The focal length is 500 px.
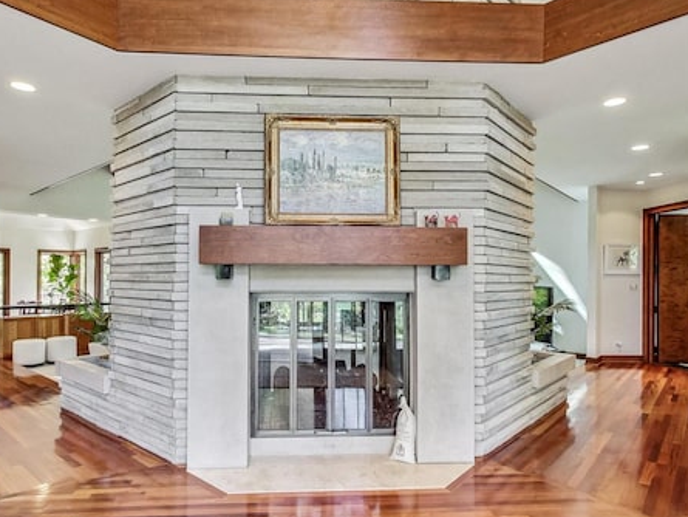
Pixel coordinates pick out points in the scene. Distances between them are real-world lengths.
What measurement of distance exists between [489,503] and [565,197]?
22.0 feet

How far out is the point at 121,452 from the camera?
138 inches

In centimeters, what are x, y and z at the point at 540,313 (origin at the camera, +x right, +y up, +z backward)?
(242, -69, -631)

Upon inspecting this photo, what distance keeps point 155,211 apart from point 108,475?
1.79m

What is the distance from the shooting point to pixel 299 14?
3.06 metres

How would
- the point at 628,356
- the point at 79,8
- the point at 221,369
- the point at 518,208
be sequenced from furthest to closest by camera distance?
1. the point at 628,356
2. the point at 518,208
3. the point at 221,369
4. the point at 79,8

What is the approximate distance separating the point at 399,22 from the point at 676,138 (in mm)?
3423

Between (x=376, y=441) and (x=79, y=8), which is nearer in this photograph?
(x=79, y=8)

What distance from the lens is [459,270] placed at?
3535 millimetres

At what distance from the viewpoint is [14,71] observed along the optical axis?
11.0ft

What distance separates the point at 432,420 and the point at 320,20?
2.68 meters

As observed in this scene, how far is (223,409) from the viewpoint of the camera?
331 centimetres

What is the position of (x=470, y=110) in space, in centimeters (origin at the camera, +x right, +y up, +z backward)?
(88, 102, -358)

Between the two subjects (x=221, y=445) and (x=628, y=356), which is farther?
(x=628, y=356)

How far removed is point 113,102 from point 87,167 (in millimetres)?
3123

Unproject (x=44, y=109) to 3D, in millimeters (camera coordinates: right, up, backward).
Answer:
(-2493, 1236, -4143)

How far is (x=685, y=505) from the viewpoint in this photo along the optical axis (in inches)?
113

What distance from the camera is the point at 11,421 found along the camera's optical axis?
4.24m

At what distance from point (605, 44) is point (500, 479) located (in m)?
2.70

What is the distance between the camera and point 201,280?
3341 millimetres

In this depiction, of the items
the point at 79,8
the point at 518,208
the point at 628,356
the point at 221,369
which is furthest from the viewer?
the point at 628,356

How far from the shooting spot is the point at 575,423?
4.42 m
